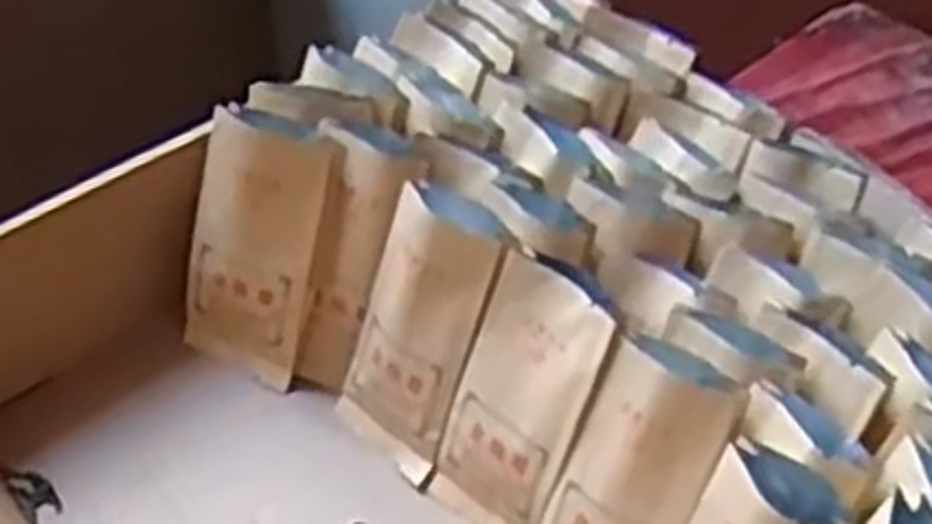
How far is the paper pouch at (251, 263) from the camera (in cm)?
55.5
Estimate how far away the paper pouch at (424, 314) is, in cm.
53.2
